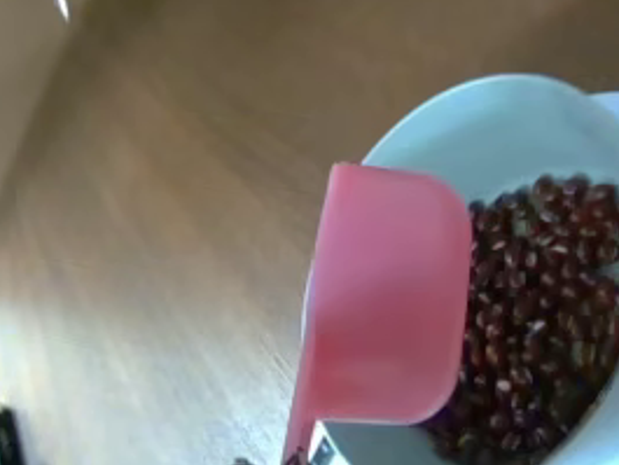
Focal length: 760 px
Under 200 centimeters from the camera, the point at (22, 15)?
yes
what's the real distance the point at (22, 15) to the point at (31, 134)
Measure in cm.
~14.4 centimeters
Please give distance of the point at (113, 101) from the point at (587, 248). Measure in cm.
The distance is about 60.1 centimeters.
